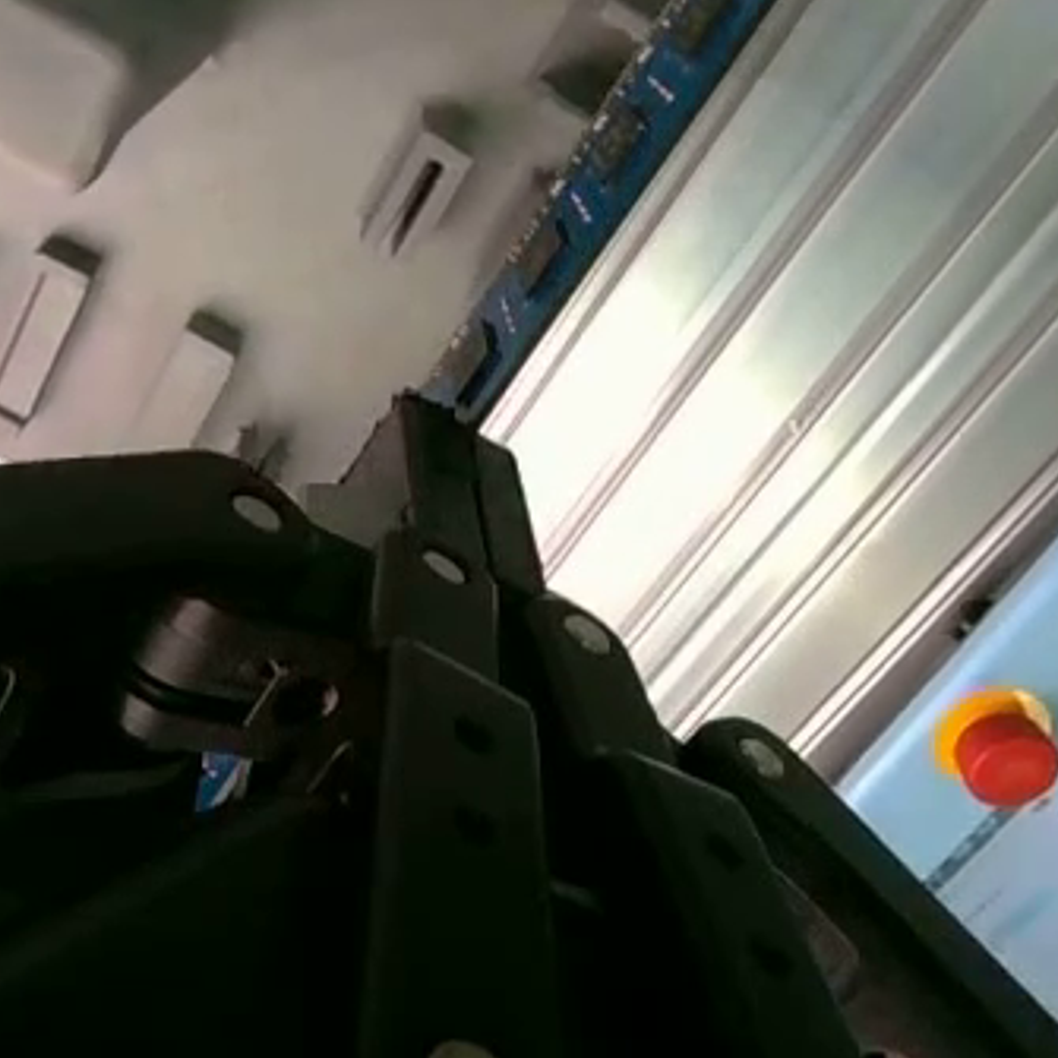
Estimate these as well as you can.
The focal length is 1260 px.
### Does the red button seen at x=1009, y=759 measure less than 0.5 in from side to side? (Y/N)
N

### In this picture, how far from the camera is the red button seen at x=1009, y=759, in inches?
15.0 in

